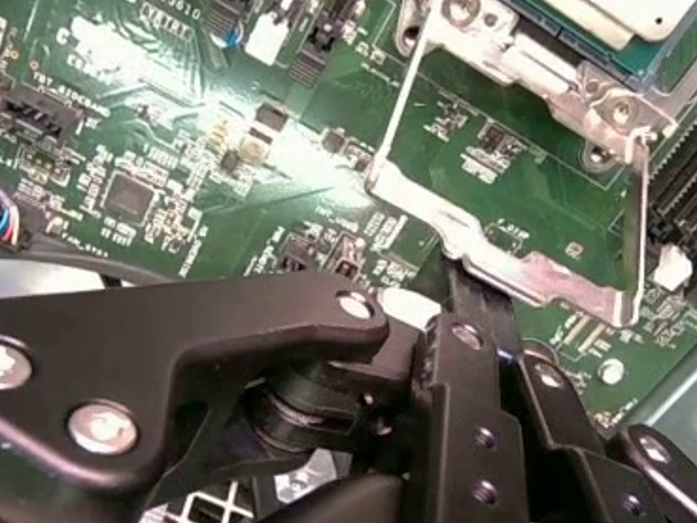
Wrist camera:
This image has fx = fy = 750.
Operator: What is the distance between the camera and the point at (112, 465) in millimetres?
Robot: Around 67 millimeters.
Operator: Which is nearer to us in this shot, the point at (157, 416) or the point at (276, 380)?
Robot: Should be the point at (157, 416).
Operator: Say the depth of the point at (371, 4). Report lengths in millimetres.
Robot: It's roughly 180 millimeters from the lens.
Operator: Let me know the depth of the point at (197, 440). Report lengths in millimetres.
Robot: I'd say 98 millimeters.
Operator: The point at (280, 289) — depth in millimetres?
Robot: Roughly 111 millimeters.
